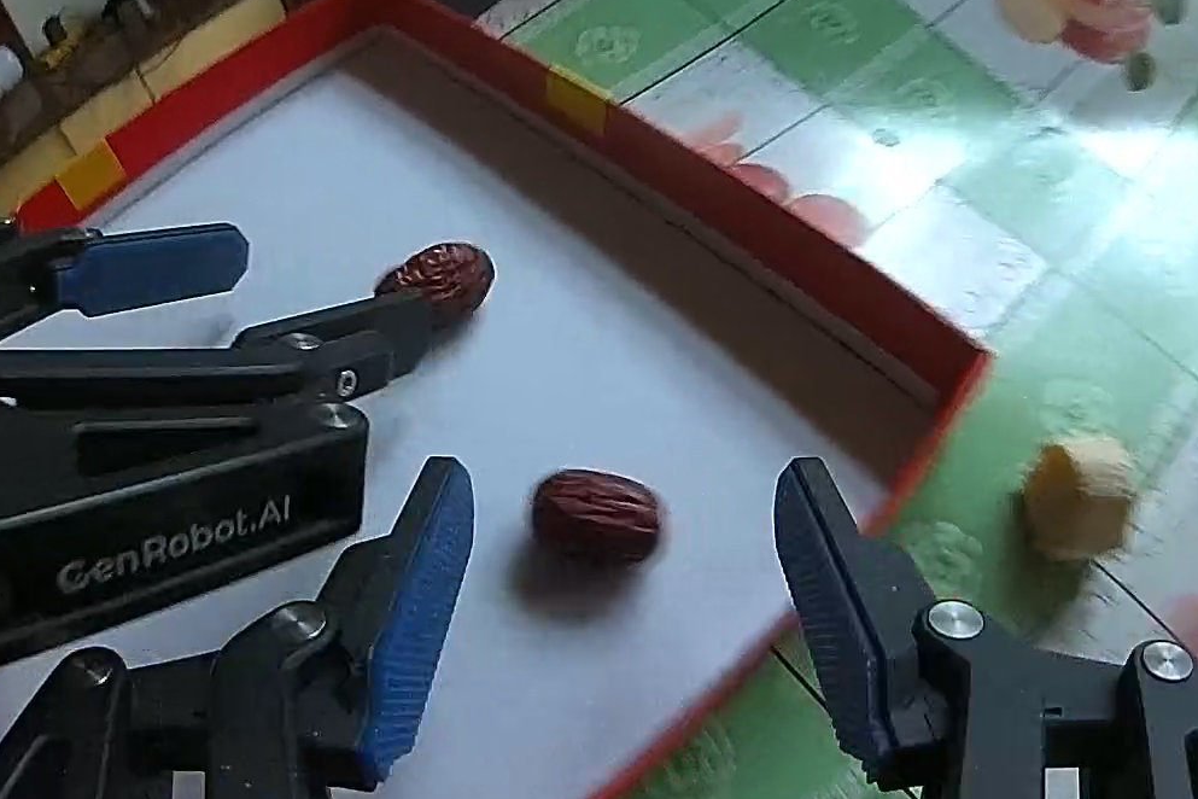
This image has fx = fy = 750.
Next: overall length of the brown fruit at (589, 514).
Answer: close to 2.7cm
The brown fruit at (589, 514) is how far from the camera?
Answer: It's roughly 14.2cm from the lens.
